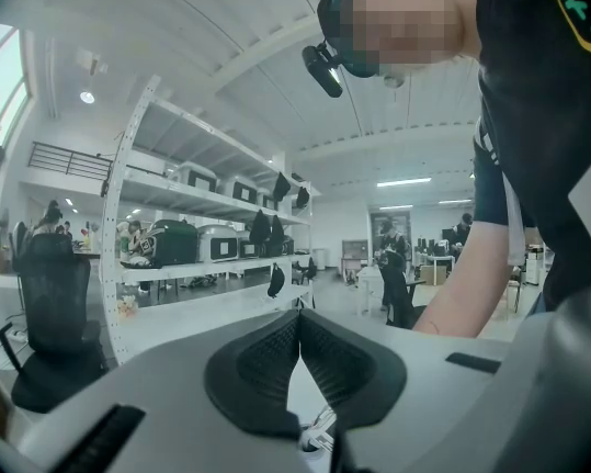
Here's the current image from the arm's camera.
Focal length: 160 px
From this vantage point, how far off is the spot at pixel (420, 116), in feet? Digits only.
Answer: 6.3
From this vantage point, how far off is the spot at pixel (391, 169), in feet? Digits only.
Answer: 12.4
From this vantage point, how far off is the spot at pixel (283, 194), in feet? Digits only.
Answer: 5.2
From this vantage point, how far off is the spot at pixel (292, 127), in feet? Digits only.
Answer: 8.1
